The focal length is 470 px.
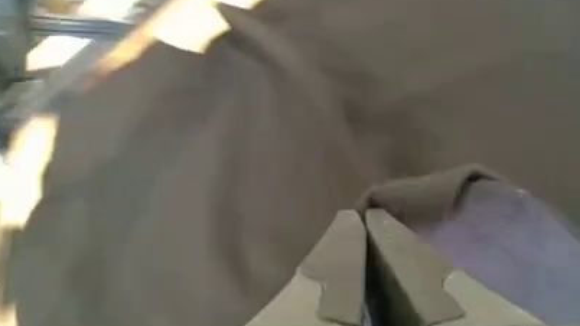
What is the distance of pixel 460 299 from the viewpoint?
63mm

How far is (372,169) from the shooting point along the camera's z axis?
30.8 cm

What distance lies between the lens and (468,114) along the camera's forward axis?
11.29 inches

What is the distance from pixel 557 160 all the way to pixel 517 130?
2.9 centimetres

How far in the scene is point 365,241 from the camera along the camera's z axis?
0.281 ft

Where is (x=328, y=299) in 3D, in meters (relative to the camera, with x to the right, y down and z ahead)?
(0.005, 0.019, 0.065)

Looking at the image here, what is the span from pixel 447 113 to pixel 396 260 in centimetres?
23.8

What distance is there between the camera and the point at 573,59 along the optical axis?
267 millimetres

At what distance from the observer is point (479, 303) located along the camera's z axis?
0.062 meters

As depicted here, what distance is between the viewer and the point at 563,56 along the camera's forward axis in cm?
27.1

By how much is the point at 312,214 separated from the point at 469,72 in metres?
0.139

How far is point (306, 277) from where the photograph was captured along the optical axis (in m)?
0.071

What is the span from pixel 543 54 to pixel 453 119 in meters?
0.066

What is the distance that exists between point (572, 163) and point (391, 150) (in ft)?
0.346

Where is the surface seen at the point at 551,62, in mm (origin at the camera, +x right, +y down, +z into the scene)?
(157, -60, 273)

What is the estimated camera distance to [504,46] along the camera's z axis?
29.4 centimetres

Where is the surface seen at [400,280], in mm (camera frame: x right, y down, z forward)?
(17, 18, 71)
